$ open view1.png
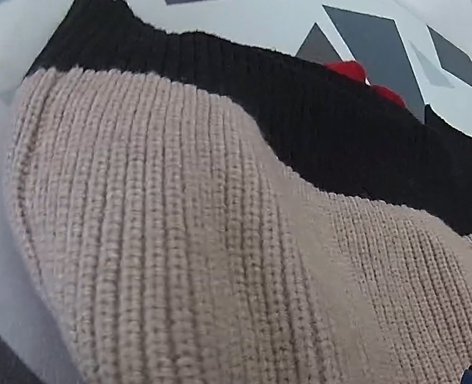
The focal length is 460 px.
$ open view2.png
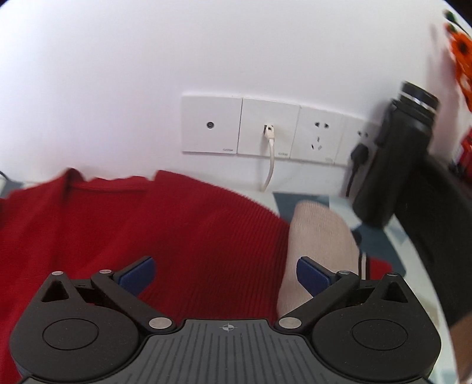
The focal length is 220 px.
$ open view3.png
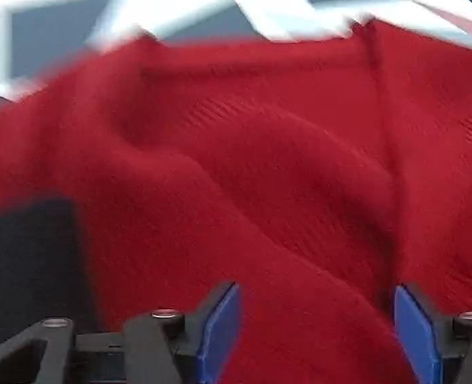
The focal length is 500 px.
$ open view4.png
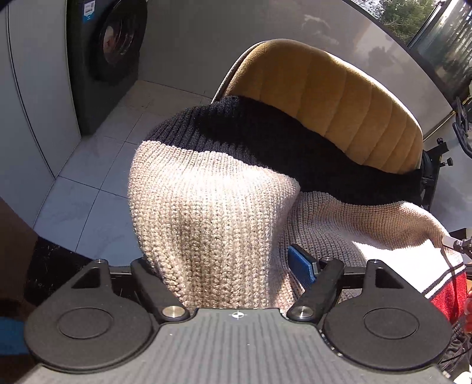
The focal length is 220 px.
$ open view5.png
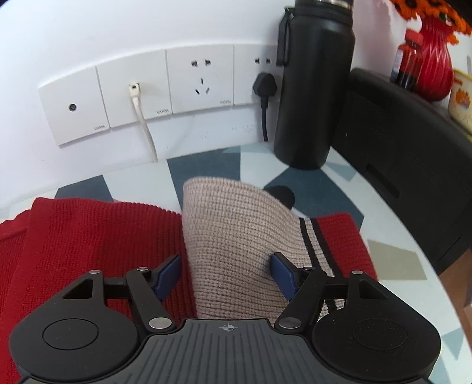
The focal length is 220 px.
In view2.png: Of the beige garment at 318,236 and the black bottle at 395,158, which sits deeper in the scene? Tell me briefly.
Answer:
The black bottle, by depth.
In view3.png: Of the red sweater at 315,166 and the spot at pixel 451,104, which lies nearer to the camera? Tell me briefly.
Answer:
Going with the red sweater at 315,166.
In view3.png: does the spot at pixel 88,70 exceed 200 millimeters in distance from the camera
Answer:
yes
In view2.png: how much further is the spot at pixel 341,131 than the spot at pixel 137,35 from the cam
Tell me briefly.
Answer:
Estimated 85 millimeters.
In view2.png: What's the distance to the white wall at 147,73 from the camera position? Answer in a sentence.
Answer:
I'd say 251 millimeters.
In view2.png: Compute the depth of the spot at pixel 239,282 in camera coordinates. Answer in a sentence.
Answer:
That's 207 millimeters.
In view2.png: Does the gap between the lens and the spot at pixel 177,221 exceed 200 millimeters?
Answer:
yes
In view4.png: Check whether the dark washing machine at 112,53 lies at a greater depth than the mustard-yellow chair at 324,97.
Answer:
yes
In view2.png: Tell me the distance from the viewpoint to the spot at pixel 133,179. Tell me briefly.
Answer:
Somewhere near 315 millimeters.
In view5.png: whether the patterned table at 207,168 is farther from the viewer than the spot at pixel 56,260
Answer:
yes
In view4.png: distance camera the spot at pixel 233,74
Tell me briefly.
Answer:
Approximately 198 millimeters.
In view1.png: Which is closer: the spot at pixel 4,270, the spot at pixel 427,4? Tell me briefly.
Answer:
Going with the spot at pixel 4,270.
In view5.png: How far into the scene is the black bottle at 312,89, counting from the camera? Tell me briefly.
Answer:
214 millimeters from the camera.
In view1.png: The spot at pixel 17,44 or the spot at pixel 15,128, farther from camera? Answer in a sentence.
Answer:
The spot at pixel 17,44 is deeper.
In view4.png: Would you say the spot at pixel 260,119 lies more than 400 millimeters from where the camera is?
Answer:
no
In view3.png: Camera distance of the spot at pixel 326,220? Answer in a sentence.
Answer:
It's 252 millimeters away.
